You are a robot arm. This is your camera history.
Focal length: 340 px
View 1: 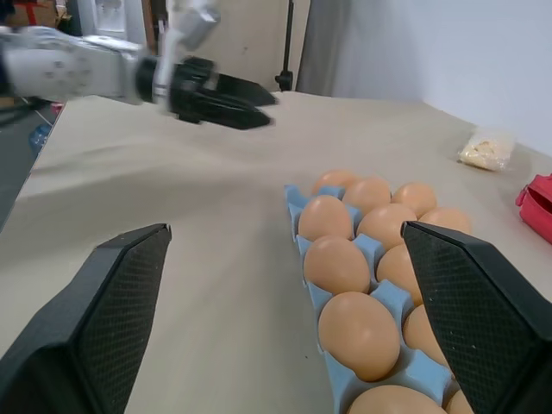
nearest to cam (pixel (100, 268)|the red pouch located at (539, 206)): pixel (100, 268)
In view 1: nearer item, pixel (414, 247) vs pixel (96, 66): pixel (414, 247)
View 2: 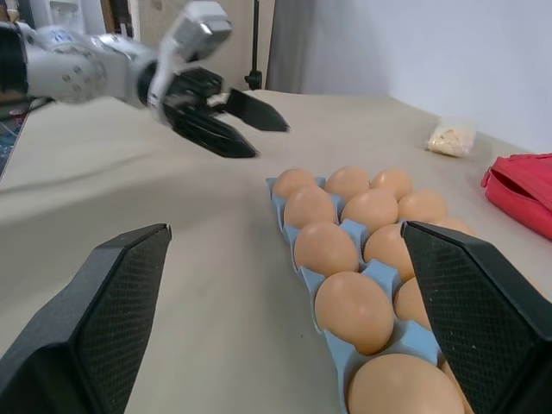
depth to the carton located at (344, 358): 16.6 cm
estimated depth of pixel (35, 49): 26.6 cm
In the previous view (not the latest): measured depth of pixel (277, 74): 101.2 cm
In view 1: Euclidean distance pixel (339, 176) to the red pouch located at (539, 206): 22.5 cm
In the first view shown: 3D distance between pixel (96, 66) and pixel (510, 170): 58.3 cm
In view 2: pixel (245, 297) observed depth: 23.4 cm
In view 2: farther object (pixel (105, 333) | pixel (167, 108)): pixel (167, 108)
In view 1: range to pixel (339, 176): 34.3 cm
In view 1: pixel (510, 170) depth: 53.3 cm
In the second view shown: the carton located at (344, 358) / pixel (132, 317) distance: 12.4 cm
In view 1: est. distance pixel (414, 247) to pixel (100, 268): 8.2 cm
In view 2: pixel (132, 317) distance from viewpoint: 7.4 cm
